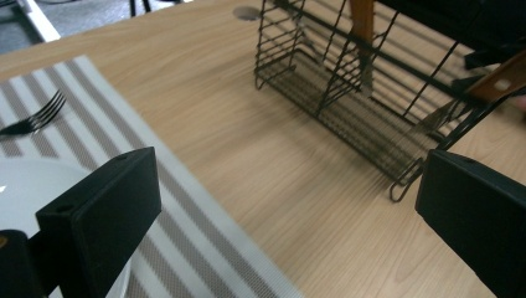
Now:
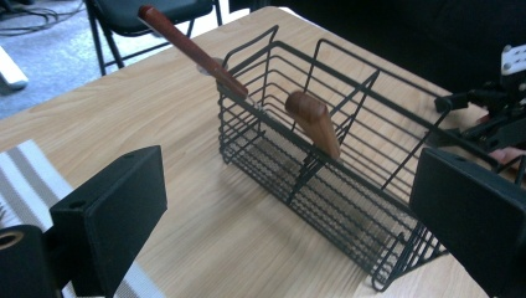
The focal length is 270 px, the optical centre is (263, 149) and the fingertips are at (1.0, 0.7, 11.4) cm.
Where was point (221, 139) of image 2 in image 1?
[258, 64]
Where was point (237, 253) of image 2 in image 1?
[265, 159]
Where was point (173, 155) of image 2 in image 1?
[209, 79]
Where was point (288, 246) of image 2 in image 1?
[312, 158]
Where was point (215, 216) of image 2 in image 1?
[246, 128]
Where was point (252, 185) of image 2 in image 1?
[282, 108]
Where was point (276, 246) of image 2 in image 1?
[301, 157]
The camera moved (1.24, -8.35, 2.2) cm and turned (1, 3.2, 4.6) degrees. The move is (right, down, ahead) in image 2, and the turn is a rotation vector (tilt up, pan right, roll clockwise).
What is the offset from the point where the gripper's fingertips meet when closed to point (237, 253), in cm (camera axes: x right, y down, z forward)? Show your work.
In image 1: (265, 159)
Lens distortion: small
Corrected for the turn = (265, 159) rotated by (-1, -3.2, -4.6) degrees = (251, 164)
Disparity in y = 164 - 253 = -89 px
Pixels from centre = 164 - 149 = 15 px
Depth = (focal length * move down - pixels from centre * move ahead) / disparity = (270 * (-8.35) - 15 * 2.2) / (-89) = (-2254.5 - 33) / (-89) = -2287.5 / (-89) = 25.7 cm
Right of the camera ~ -2.4 cm
Down from the camera ~ 10.0 cm
Offset = (right, down, depth) - fingertips = (-2.4, 10.0, 25.7) - (1.0, 0.7, 11.4) = (-3.4, 9.3, 14.3) cm
Between the fingers? no
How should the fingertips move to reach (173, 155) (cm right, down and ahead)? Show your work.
In image 1: (209, 79)
Lens distortion: small
Corrected for the turn = (209, 79) rotated by (-1, -3.2, -4.6) degrees = (188, 88)
Disparity in y = 88 - 155 = -67 px
Pixels from centre = 88 - 149 = -61 px
Depth = (focal length * move down - pixels from centre * move ahead) / disparity = (270 * (-8.35) - (-61) * 2.2) / (-67) = (-2254.5 - (-134.2)) / (-67) = -2120.3 / (-67) = 31.6 cm
Right of the camera = (x - centre x) * depth / focal length = (173 - 263) * 31.6 / 270 = -10.5 cm
Down from the camera = (y - centre y) * depth / focal length = (155 - 149) * 31.6 / 270 = 0.7 cm
Offset = (right, down, depth) - fingertips = (-10.5, 0.7, 31.6) - (1.0, 0.7, 11.4) = (-11.5, 0.0, 20.2) cm
Between the fingers? no
